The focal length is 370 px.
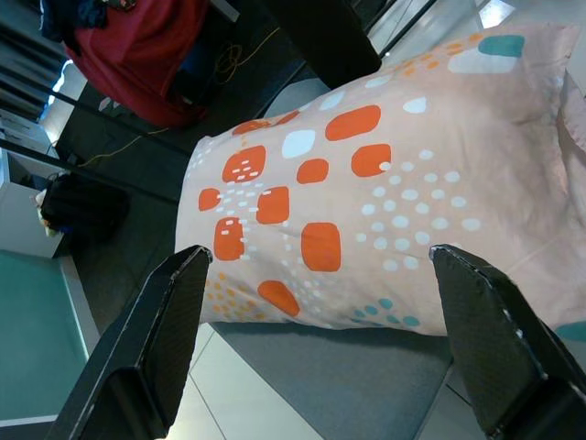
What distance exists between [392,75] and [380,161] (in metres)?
0.153

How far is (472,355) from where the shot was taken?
89 millimetres

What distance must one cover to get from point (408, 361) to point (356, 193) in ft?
0.838

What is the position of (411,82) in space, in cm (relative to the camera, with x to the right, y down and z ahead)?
(14.9, -17.6, 49.2)

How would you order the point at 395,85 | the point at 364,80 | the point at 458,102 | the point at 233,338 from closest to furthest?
the point at 458,102 → the point at 395,85 → the point at 364,80 → the point at 233,338

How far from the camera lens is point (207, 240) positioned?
624 mm

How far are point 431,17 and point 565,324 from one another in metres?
1.116

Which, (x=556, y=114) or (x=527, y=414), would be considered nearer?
(x=527, y=414)

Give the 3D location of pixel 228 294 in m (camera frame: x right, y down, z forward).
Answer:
(-0.110, 0.124, 0.609)

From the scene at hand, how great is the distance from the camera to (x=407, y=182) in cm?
43.1

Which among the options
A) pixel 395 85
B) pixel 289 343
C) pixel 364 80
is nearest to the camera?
pixel 395 85

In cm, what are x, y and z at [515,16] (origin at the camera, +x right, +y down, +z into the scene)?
(57.3, -52.7, 99.5)

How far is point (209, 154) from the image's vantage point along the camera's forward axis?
0.724 metres

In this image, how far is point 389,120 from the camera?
47.7 cm

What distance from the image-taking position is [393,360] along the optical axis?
542 mm

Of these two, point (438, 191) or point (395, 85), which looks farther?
point (395, 85)

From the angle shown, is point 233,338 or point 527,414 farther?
point 233,338

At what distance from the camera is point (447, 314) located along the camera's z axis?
10.6 cm

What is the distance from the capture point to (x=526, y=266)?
0.351 meters

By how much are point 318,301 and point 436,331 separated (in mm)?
153

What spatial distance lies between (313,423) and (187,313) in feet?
1.977

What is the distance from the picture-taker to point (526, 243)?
1.179ft

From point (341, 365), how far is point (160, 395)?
55.8 centimetres
